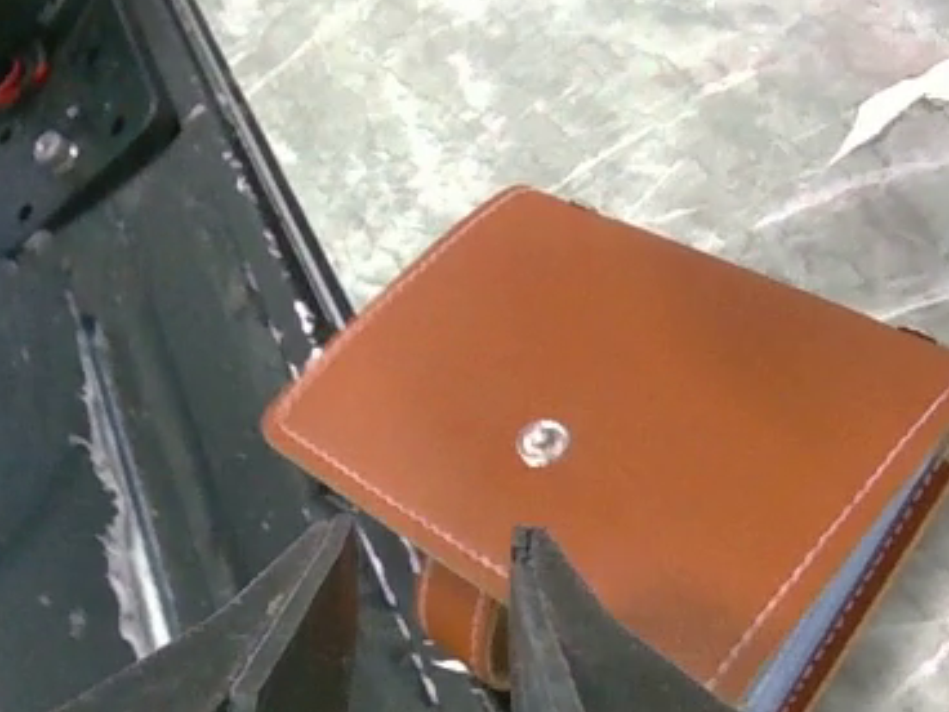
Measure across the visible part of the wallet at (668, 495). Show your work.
Actual span ~ 10.6 cm
Endpoints: (314, 360), (888, 579)
Span in the image = sqrt((888 - 314)**2 + (579 - 360)**2) = 614 px
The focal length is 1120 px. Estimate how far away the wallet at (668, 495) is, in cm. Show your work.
Depth = focal length * actual span / span in the image = 1120 * 10.6 / 614 = 19.3 cm
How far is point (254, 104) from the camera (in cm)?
31.9
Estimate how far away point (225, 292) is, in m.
0.293
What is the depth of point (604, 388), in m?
0.187
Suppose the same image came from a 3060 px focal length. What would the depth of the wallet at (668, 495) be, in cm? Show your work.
Depth = focal length * actual span / span in the image = 3060 * 10.6 / 614 = 52.8 cm
